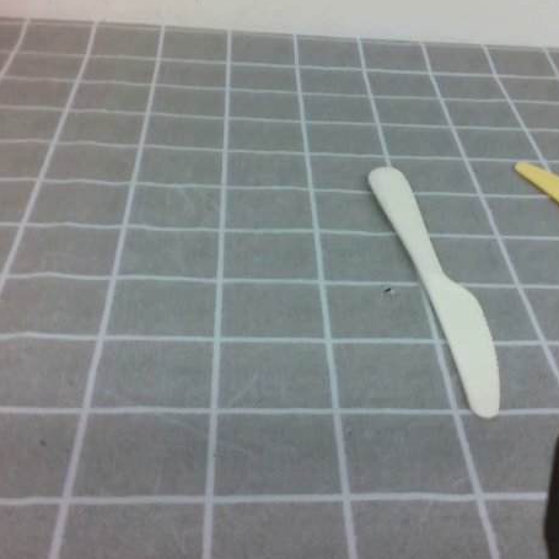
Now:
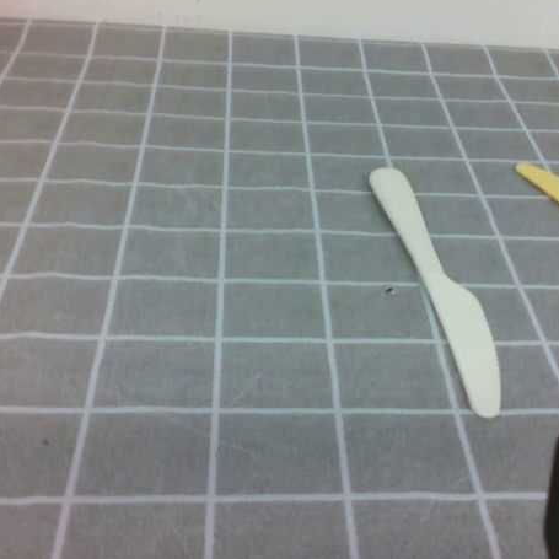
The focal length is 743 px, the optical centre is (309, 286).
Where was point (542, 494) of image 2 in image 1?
[541, 494]
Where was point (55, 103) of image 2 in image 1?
[54, 103]
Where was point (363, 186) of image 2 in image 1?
[362, 185]
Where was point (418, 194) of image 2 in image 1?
[417, 194]
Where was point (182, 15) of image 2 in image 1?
[181, 14]
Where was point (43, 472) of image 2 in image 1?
[41, 473]
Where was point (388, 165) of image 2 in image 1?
[387, 164]
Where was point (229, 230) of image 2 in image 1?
[227, 229]
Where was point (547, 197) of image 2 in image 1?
[546, 196]
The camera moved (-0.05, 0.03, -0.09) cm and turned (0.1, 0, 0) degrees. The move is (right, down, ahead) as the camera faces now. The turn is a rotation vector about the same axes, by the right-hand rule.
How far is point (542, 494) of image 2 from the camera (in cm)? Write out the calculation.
Same point in image 1: (541, 494)
Lens distortion: small
With the camera's turn undone = (541, 494) rotated by (-0.1, 0, 0) degrees = (541, 495)
Disparity in x = 541 - 542 = -1 px, too small to triangulate
Estimated depth: about 28.6 cm
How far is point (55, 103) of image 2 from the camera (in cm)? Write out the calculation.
Same point in image 1: (54, 103)
Lens distortion: small
With the camera's turn undone = (54, 103) rotated by (-0.1, 0, 0) degrees = (54, 104)
Disparity in x = 54 - 55 = -1 px, too small to triangulate
Estimated depth: about 45.8 cm
